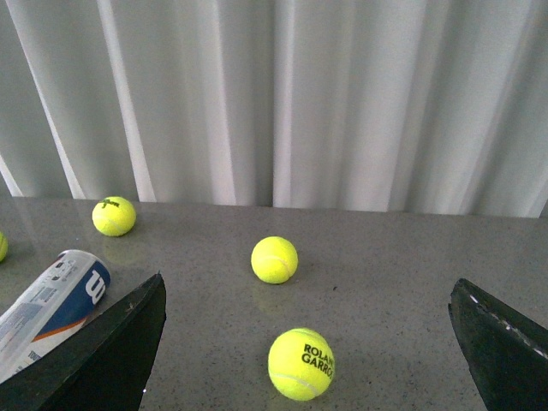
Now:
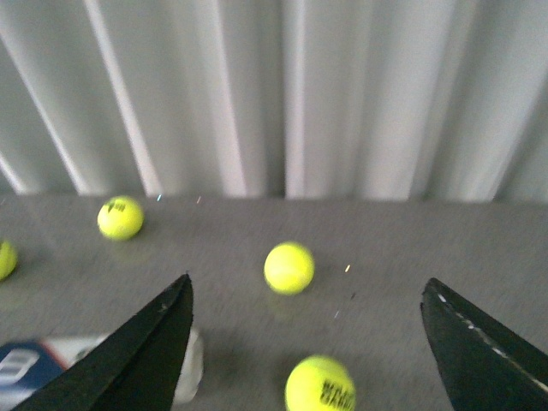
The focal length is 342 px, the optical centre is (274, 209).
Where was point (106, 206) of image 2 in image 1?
[101, 203]
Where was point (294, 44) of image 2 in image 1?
[284, 62]
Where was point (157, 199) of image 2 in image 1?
[150, 203]
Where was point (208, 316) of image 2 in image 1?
[195, 302]
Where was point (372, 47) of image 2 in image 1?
[353, 67]
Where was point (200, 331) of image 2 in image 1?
[187, 315]
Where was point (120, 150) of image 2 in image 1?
[118, 156]
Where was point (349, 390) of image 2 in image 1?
[329, 356]
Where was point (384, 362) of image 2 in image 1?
[363, 343]
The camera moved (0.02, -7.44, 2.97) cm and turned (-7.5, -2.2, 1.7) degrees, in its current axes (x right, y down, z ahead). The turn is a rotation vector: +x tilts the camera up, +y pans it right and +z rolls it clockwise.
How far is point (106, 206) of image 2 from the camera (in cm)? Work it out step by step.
In image 1: (101, 203)
Lens distortion: small
Without the rotation = (101, 203) rotated by (7.5, 2.2, -1.7) degrees = (115, 163)
Disparity in y = 163 − 206 = -43 px
Pixels from centre = 163 − 209 = -46 px
Depth = (focal length × move down − pixels from centre × move ahead) / disparity = (342 × (-7.44) − (-46) × 2.97) / (-43) = (-2544.48 − (-136.62)) / (-43) = -2407.86 / (-43) = 56.0 cm
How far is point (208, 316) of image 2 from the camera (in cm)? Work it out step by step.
In image 1: (195, 302)
Lens distortion: small
Without the rotation = (195, 302) rotated by (7.5, 2.2, -1.7) degrees = (213, 257)
Disparity in y = 257 − 316 = -59 px
Pixels from centre = 257 − 209 = 48 px
Depth = (focal length × move down − pixels from centre × move ahead) / disparity = (342 × (-7.44) − 48 × 2.97) / (-59) = (-2544.48 − 142.56) / (-59) = -2687.04 / (-59) = 45.5 cm
